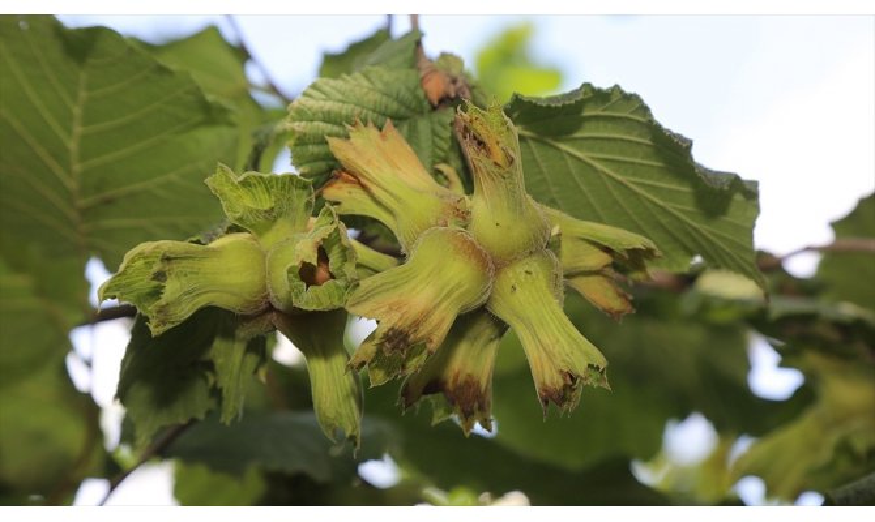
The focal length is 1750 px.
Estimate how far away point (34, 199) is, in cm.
56.9
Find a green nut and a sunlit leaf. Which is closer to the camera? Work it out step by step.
Green nut: pixel (191, 279), depth ≈ 39.0 cm
Sunlit leaf: pixel (635, 178), depth ≈ 46.4 cm
Comparison: 39.0 < 46.4
Closer to the camera: green nut
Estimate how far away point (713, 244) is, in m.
0.47
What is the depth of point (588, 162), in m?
0.47
